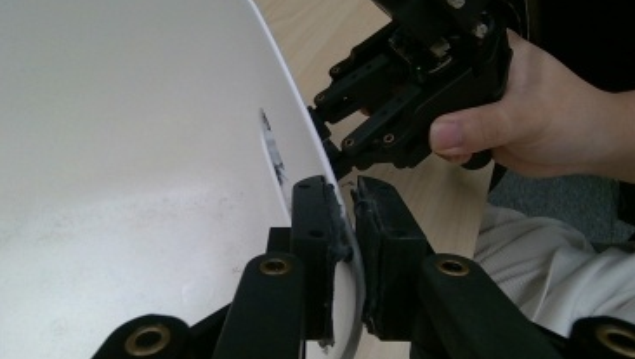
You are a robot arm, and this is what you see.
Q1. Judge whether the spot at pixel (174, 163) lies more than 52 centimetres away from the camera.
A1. No.

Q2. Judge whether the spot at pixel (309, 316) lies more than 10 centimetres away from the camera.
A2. No.

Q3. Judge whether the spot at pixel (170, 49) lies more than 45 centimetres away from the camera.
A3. No.

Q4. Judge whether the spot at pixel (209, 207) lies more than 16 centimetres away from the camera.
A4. Yes.

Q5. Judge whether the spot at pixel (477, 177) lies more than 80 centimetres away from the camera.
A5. No.

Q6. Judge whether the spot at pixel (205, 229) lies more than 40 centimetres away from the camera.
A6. No.

